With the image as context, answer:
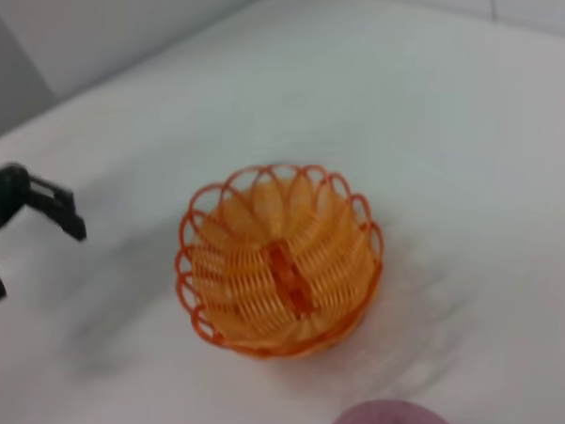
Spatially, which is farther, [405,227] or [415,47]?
[415,47]

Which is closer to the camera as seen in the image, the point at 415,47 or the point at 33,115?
the point at 415,47

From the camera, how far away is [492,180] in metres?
0.40

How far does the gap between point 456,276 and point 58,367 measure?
27.5cm

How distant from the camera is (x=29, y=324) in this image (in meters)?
0.45

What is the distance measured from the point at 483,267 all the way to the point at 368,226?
0.243 ft

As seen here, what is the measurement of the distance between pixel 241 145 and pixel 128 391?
26.4 centimetres

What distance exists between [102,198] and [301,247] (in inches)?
10.12

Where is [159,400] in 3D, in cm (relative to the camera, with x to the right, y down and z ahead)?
(-7.5, 11.5, 34.8)

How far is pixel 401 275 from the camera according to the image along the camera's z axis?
0.36 meters

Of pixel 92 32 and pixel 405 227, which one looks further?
pixel 92 32

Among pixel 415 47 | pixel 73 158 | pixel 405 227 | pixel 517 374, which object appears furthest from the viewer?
pixel 73 158

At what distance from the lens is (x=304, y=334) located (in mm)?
332

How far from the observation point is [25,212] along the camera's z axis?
0.59m

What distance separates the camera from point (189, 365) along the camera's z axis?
0.36m

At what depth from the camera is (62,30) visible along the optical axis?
77.7 centimetres

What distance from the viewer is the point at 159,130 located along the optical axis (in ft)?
2.09

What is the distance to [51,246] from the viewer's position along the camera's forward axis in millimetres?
525

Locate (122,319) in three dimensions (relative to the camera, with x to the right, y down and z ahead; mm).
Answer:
(-116, 78, 416)

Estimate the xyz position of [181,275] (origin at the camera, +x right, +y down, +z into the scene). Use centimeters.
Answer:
(-6.2, 3.9, 35.2)

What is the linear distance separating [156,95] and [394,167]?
1.257 ft

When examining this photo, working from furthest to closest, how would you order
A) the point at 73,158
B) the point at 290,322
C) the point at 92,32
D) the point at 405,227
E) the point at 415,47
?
1. the point at 92,32
2. the point at 73,158
3. the point at 415,47
4. the point at 405,227
5. the point at 290,322

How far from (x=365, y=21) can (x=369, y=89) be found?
167 mm
